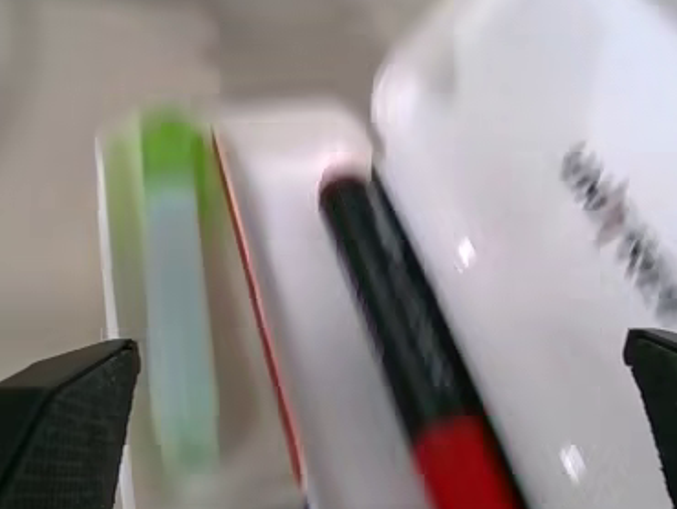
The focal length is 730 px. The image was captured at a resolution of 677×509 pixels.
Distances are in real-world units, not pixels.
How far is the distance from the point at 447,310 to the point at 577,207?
4.8 cm

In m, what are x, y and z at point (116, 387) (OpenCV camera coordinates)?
(-0.029, 0.017, 0.091)

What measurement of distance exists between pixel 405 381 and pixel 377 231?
0.187 ft

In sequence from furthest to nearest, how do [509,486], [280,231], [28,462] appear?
[280,231] → [509,486] → [28,462]

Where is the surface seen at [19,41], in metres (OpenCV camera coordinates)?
(-0.144, -0.096, 0.326)

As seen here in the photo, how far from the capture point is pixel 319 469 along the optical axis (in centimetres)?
18.6

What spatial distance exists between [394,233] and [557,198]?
53 mm

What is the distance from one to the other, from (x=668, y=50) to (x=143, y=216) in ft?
0.536

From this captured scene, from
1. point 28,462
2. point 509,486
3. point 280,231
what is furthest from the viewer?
point 280,231

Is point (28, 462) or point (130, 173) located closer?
point (28, 462)

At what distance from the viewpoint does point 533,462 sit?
18.8 centimetres

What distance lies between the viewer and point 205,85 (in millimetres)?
312

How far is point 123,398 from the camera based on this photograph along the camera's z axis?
0.095 metres

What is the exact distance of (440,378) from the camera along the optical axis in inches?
7.74

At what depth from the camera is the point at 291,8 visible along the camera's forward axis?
0.369 m

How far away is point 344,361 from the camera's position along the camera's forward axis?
0.214 m

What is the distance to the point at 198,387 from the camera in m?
0.198

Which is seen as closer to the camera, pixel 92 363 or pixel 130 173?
pixel 92 363

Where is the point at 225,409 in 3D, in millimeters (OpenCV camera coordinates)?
(-31, 43, 196)

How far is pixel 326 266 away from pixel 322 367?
0.042 m

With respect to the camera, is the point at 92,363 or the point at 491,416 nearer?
the point at 92,363

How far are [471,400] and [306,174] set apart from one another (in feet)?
0.380

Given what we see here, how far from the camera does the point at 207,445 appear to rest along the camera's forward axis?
0.613ft
